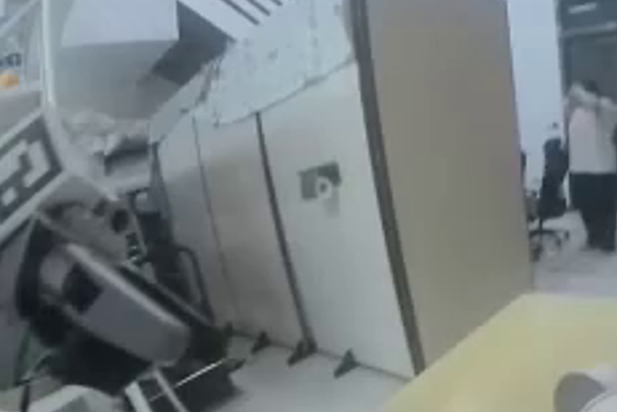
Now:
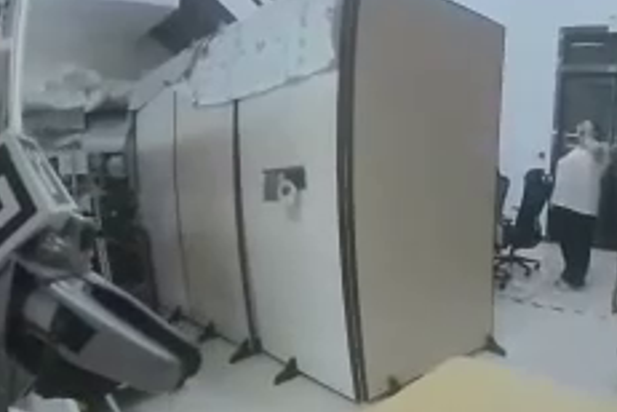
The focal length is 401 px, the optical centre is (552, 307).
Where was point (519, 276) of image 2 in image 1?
[551, 247]
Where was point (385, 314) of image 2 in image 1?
[434, 290]
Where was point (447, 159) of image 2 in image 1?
[470, 134]
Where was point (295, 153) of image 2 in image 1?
[325, 150]
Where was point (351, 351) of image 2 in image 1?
[406, 332]
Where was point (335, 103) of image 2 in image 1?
[358, 94]
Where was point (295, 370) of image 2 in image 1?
[352, 362]
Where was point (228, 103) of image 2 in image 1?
[249, 116]
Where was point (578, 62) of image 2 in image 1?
[577, 26]
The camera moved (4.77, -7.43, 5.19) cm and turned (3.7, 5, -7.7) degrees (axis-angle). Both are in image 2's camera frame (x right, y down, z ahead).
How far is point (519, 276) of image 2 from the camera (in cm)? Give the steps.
Same point in image 1: (551, 247)
Lens distortion: small
With the camera's turn undone = (551, 247) rotated by (-3.7, -5, 7.7) degrees = (522, 271)
Parallax in y = 271 − 276 = -5 px, too small to triangulate
Depth by eye ≈ 400.2 cm
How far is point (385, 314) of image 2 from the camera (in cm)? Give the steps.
Same point in image 1: (434, 290)
Lens distortion: small
With the camera's turn undone = (434, 290) rotated by (-3.7, -5, 7.7) degrees = (397, 297)
Parallax in y = 297 − 314 = -17 px
Pixels from centre = 297 − 307 = -10 px
Depth = (focal length × move down − pixels from centre × move ahead) / parallax = (401 × (-7.43) − (-10) × 5.19) / (-17) = (-2979.43 − (-51.9)) / (-17) = -2927.53 / (-17) = 172.2 cm
